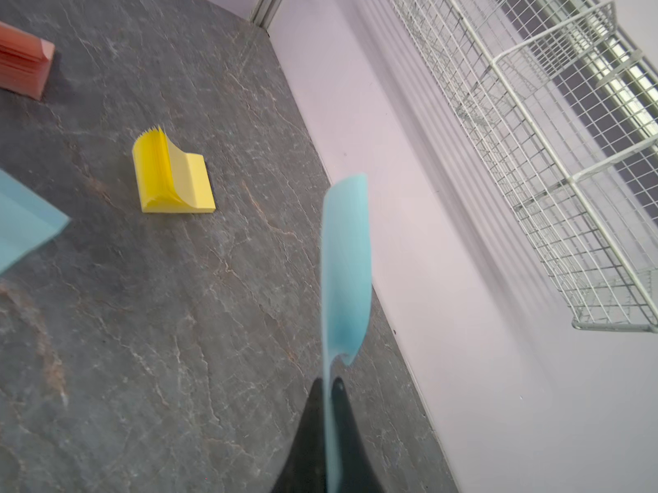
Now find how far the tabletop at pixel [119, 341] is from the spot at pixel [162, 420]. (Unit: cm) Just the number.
7.4
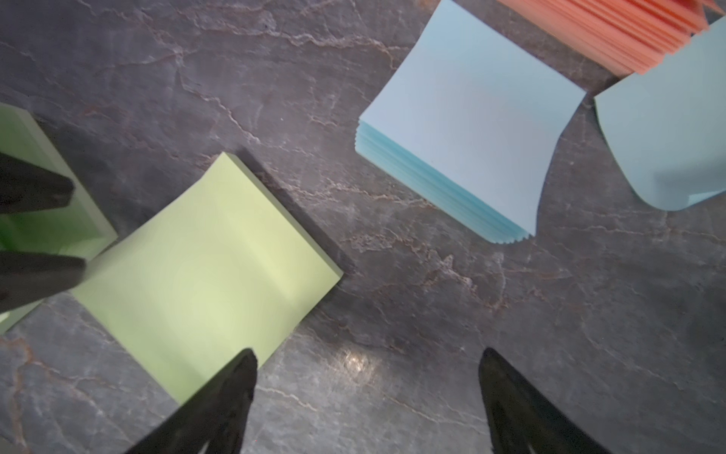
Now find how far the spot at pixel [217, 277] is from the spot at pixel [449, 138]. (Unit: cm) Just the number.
12.0
